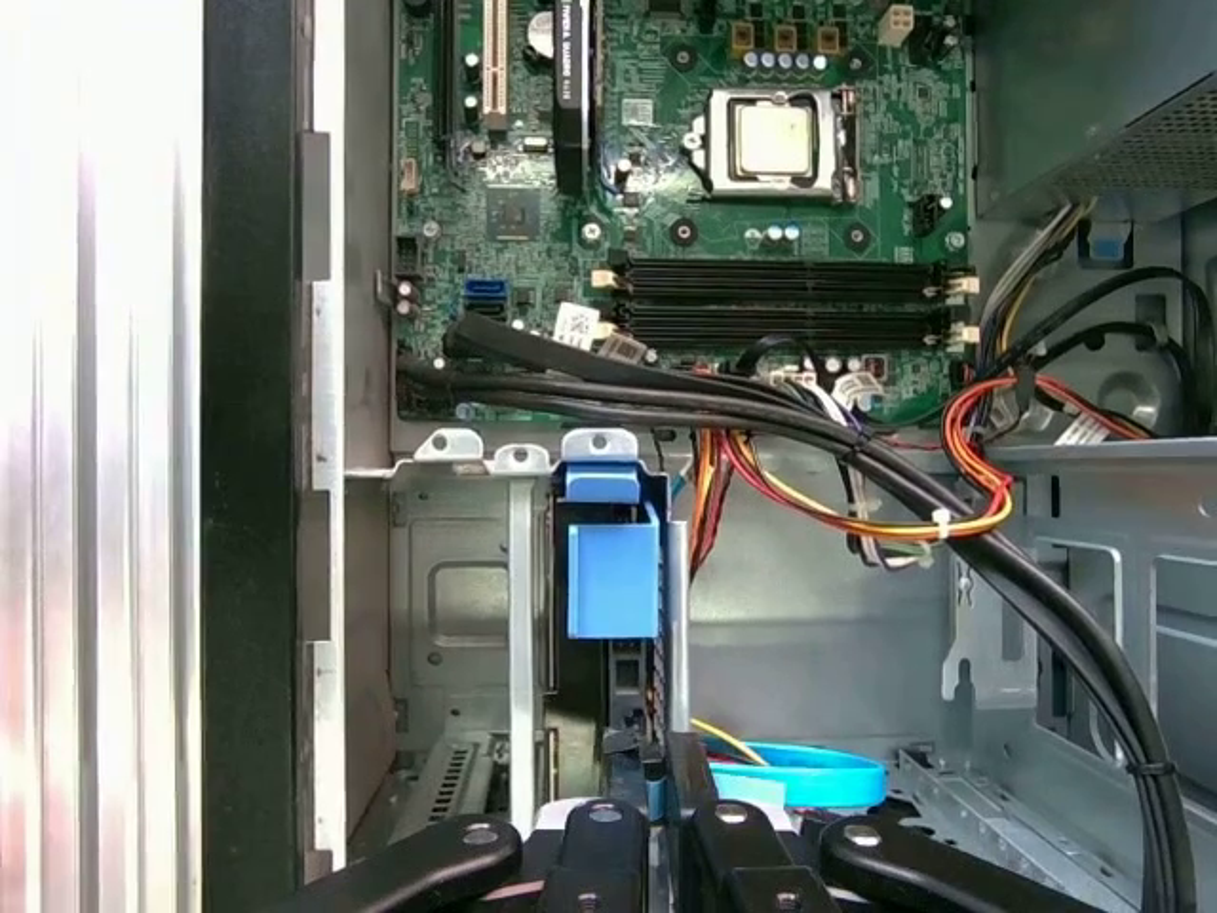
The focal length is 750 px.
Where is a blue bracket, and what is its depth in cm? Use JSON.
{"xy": [615, 560], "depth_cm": 17.3}
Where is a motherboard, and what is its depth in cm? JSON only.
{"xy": [653, 181], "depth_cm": 31.6}
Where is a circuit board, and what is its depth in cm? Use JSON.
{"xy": [483, 213], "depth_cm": 31.2}
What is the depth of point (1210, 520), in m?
0.205
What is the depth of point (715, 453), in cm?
26.1
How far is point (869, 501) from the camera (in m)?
0.270
